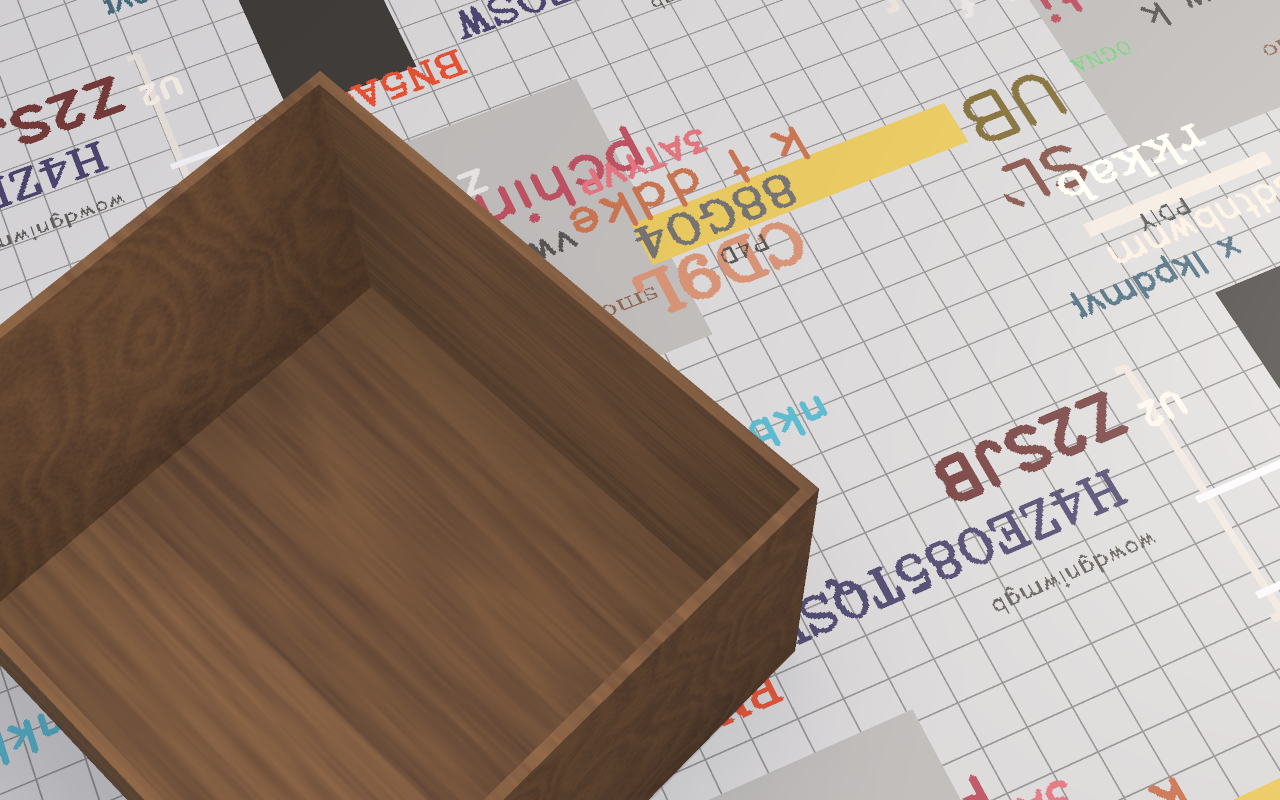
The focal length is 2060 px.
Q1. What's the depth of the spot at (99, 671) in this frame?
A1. 43.9 cm.

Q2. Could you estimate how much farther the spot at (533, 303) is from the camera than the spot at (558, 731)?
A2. 5.8 cm.

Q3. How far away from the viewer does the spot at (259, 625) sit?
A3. 44.3 cm.

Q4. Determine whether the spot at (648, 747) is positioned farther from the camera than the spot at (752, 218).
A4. No.

